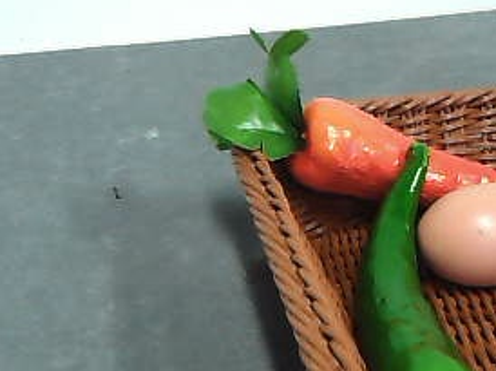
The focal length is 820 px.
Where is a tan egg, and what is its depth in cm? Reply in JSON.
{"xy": [491, 236], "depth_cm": 33.7}
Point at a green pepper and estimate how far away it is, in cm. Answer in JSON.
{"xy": [408, 326], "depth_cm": 28.9}
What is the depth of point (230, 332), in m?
0.36
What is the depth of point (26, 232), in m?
0.45
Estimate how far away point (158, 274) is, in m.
0.41
